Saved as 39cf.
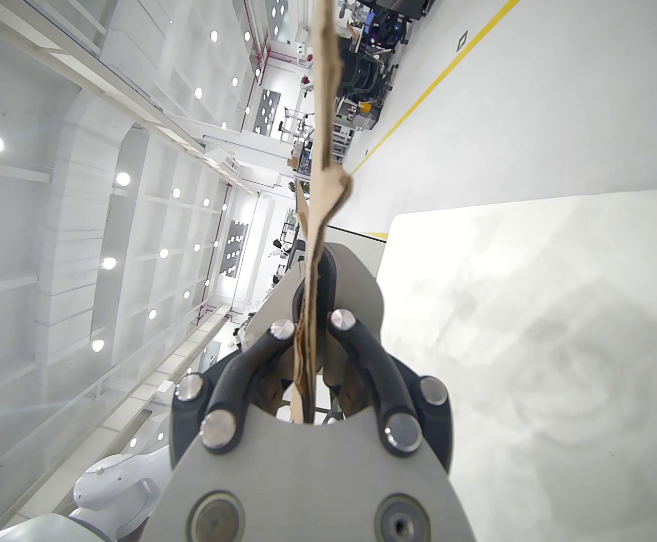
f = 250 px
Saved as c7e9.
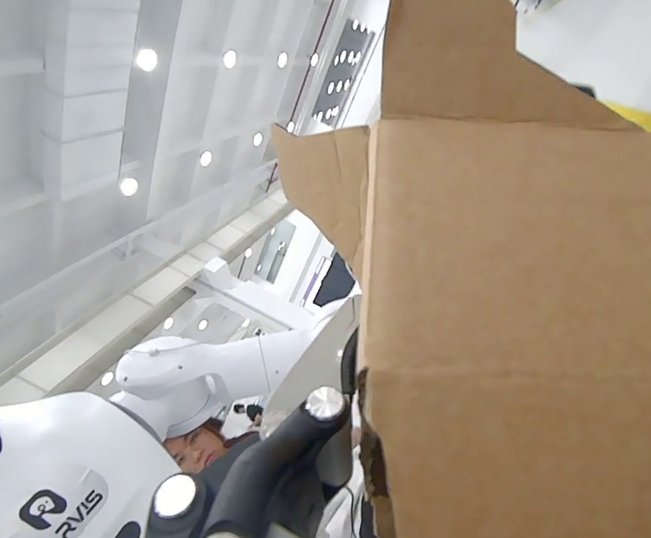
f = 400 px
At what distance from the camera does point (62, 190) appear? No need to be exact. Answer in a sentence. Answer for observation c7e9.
The camera sees point (62, 190) at a depth of 16 ft.
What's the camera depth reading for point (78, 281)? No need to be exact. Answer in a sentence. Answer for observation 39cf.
By my estimate, point (78, 281) is 13 ft from the camera.
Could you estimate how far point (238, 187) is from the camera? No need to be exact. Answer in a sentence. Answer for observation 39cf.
In camera coordinates, point (238, 187) has a depth of 24 ft.
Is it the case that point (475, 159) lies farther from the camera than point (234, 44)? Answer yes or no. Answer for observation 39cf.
No
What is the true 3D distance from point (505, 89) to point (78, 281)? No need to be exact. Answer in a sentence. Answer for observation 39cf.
The distance separating point (505, 89) and point (78, 281) is roughly 19 ft.
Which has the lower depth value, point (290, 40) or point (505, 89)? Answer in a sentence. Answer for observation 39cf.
Comparing point (290, 40) and point (505, 89), the smaller distance from the camera belongs to point (505, 89).
